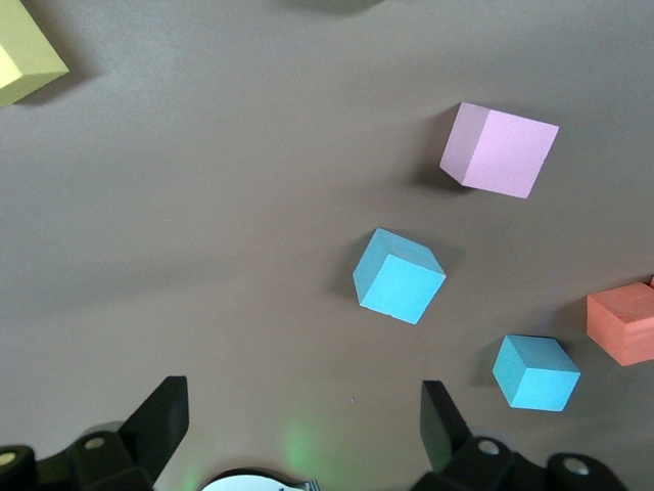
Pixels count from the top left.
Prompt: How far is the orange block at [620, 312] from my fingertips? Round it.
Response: 40 cm

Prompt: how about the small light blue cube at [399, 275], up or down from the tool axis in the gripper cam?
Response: up

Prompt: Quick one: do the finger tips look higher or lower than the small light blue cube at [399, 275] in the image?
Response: lower

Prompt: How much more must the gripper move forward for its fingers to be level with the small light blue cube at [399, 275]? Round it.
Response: 20 cm

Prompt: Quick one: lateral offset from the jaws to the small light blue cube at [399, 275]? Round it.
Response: right by 7 cm

